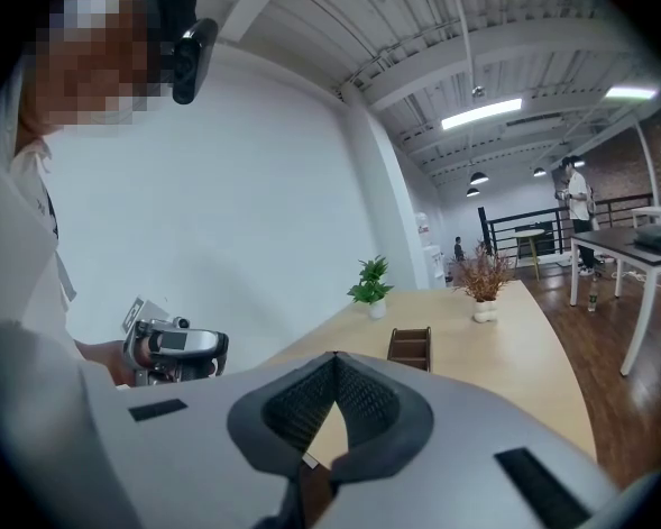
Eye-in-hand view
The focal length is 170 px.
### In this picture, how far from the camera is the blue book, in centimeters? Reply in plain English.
I can't tell, because I don't see any blue book.

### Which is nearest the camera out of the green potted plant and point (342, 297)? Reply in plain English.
The green potted plant is closer.

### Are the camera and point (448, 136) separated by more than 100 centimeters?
yes

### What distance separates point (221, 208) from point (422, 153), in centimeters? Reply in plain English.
Just about 358.9 centimeters.

